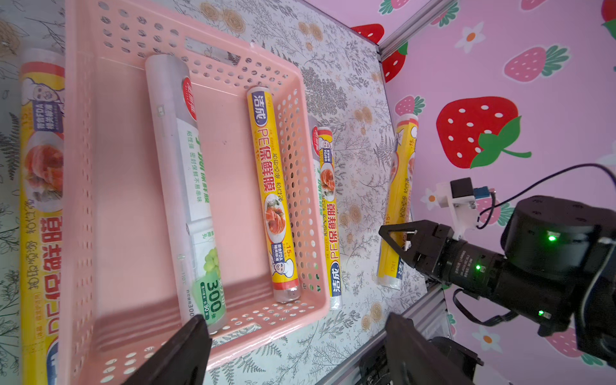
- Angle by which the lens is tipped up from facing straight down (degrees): 39°
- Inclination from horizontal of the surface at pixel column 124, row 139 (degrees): 1°
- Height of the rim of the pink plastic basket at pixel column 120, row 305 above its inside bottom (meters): 0.080 meters
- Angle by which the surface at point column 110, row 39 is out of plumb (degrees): 0°
